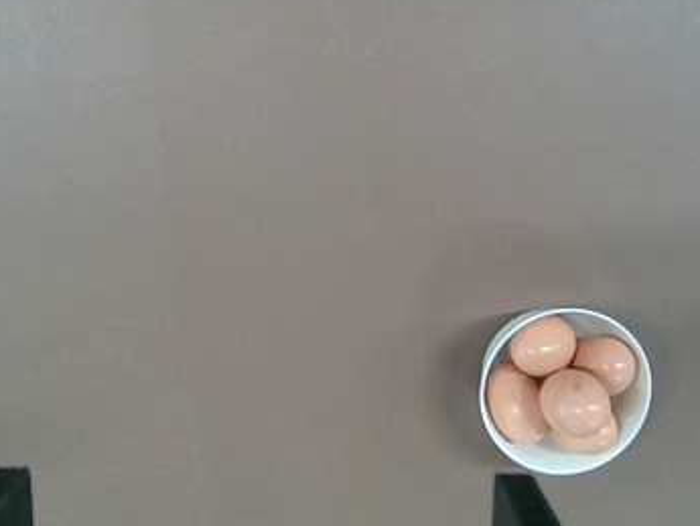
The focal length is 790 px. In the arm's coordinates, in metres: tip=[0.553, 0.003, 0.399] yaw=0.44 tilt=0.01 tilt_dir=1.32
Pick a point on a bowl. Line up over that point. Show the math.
Bowl: pixel (540, 455)
Where the gripper would land: (295, 230)
Error right in the picture ≈ 0.167 m
Error up in the picture ≈ -0.155 m
Picture right, in the arm's axes = (cos(yaw), sin(yaw)) = (cos(0.44), sin(0.44)) = (0.905, 0.426)
Picture up, in the arm's axes = (-sin(yaw), cos(yaw)) = (-0.426, 0.905)
Move = error right * picture right + error up * picture up = 0.167 * (0.905, 0.426) + (-0.155) * (-0.426, 0.905) = (0.217, -0.069) m
Target = tip + move = (0.553, 0.003) + (0.217, -0.069) = (0.770, -0.066) m
Length of the move = sqrt(0.217^2 + (-0.069)^2) = 0.228 m
Already lined up (within 0.02 m)? 0.228 >= 0.02, so no
